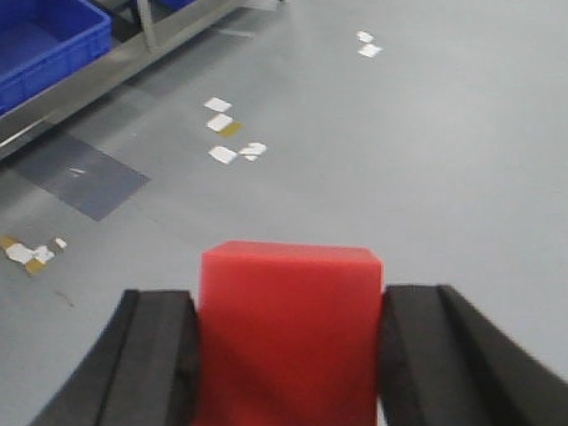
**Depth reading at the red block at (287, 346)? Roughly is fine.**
The camera is 116 mm from the red block at (287, 346).

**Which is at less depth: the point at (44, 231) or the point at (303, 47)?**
the point at (44, 231)

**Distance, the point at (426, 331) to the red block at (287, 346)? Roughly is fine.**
Roughly 27 mm.

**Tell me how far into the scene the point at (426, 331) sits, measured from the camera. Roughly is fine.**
103 mm.

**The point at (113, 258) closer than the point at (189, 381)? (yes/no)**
no

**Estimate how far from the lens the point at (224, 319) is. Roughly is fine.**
I'd estimate 116 mm.

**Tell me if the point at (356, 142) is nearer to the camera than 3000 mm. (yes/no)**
yes

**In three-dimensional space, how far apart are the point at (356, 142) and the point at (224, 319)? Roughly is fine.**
Looks like 1478 mm.

